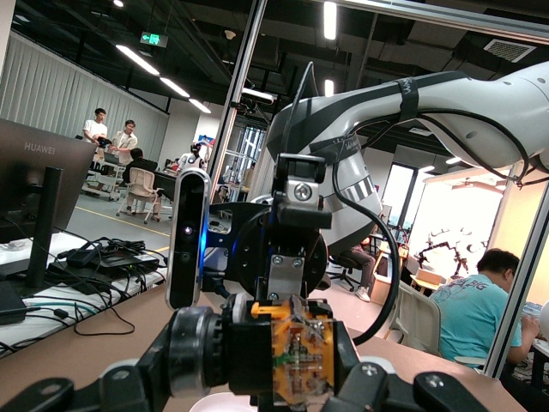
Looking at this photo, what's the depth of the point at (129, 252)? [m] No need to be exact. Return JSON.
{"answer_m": 1.25}
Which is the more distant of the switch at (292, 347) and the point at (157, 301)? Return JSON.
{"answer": "point at (157, 301)"}
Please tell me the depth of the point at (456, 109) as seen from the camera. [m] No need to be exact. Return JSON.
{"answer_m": 0.41}
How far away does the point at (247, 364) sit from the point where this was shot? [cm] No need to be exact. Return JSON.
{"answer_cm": 13}
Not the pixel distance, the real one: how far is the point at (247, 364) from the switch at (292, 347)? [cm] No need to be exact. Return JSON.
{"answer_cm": 2}
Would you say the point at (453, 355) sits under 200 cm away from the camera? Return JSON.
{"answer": true}
